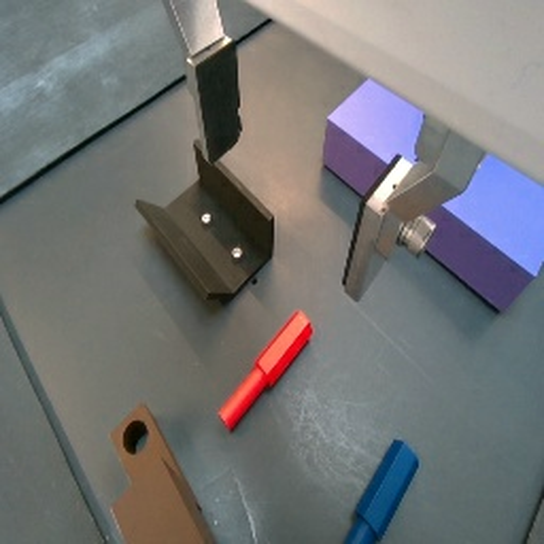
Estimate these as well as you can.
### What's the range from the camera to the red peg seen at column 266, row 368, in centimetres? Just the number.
28.5

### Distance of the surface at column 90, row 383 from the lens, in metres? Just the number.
0.301

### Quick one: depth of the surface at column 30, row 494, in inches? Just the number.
9.3

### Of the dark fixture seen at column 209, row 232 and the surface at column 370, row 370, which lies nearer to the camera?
surface at column 370, row 370

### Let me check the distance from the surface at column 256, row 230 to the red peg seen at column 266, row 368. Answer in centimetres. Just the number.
11.3

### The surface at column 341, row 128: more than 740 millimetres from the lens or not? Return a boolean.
False

